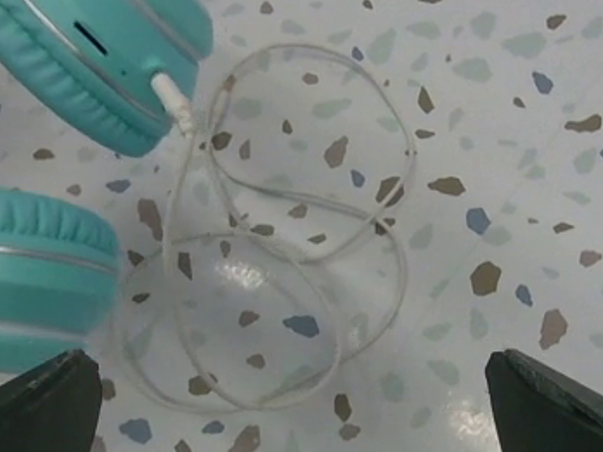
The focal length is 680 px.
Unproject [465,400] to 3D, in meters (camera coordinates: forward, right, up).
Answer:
(0.323, 0.079, -0.084)

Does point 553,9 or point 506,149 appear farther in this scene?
point 553,9

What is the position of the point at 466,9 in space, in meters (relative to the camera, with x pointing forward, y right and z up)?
(0.420, 0.099, 0.129)

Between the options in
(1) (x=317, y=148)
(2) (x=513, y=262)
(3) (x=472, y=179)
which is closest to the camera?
(2) (x=513, y=262)

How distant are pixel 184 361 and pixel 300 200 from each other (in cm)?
11.0

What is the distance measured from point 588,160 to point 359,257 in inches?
5.15

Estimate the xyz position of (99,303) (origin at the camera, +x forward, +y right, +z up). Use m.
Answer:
(0.223, -0.067, -0.026)

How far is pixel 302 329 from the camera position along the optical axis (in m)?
0.35

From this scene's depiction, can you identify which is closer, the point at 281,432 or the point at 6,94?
the point at 281,432

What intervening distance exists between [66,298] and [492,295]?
0.706 feet

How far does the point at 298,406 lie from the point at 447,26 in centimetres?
24.0

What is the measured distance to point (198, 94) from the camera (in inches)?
17.09

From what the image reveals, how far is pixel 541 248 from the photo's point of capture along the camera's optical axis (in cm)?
34.8

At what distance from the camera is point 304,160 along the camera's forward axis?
39.9 centimetres

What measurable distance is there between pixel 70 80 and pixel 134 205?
20.1cm

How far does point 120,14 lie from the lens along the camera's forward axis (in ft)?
0.70

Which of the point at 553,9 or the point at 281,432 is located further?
the point at 553,9

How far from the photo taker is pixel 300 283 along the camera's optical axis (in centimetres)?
36.6

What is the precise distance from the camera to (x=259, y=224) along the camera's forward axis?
1.270 feet

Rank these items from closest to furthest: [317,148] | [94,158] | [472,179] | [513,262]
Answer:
[513,262] → [472,179] → [317,148] → [94,158]

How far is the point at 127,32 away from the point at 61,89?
1.06 inches

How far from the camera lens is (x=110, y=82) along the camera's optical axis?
0.21 meters

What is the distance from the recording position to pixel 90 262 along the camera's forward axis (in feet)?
0.72
